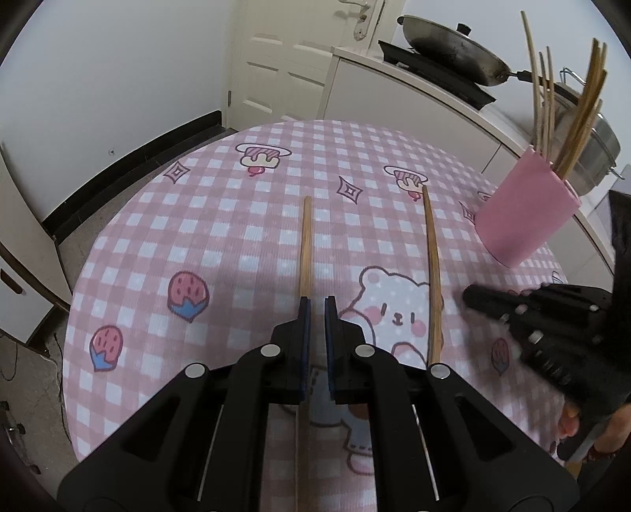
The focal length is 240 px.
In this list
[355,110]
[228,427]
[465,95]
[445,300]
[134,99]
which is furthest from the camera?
[134,99]

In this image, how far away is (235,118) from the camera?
4.514 ft

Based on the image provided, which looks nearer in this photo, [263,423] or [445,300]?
[263,423]

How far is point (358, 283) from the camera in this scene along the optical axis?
0.154 metres

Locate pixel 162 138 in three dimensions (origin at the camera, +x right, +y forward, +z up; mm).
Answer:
(-921, 1137, 622)

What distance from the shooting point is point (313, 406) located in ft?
0.342

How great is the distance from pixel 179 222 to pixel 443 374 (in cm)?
17.3

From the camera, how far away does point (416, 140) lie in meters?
0.309

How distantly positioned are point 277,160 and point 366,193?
86 mm

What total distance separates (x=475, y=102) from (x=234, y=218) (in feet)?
1.676

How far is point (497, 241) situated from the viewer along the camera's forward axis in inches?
7.62

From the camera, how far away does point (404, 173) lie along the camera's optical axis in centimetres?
24.4

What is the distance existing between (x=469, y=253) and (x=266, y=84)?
1319 mm

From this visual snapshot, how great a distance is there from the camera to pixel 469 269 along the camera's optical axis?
0.182m

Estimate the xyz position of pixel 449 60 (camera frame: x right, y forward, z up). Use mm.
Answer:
(303, 379, 419)

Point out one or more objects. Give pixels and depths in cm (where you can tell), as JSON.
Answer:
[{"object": "wok", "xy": [450, 51]}, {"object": "pink checked tablecloth", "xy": [221, 236], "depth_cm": 15.3}, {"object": "cabinet", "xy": [20, 268]}, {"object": "steel pot", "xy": [596, 150]}, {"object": "pink holder", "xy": [525, 213], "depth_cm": 15.9}, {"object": "door", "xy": [292, 59], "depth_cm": 92.3}]

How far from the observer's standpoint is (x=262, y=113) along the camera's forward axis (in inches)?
49.11

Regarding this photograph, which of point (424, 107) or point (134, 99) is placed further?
point (134, 99)
